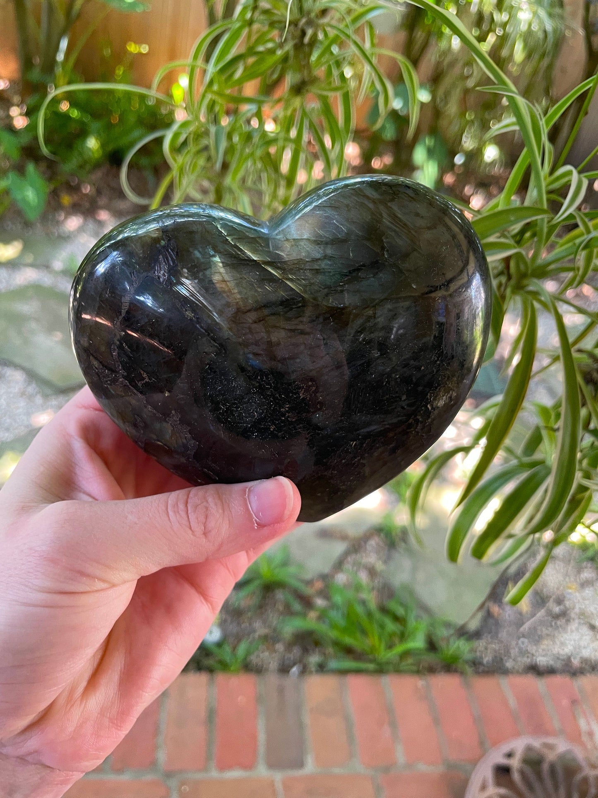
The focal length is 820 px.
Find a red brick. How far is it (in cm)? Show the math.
Position in the image: (186, 724)
Opposite edges: (182, 769), (190, 673)
Apparent size = √((190 − 182)² + (769 − 673)²) = 96 px
Physical size ≈ 14.0 cm
Distance from the camera = focal length × physical size ÷ apparent size = 820 × 14.0 ÷ 96 = 119.6 cm
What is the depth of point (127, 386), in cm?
72.9
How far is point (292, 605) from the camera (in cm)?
136.8
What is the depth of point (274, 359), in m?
0.702
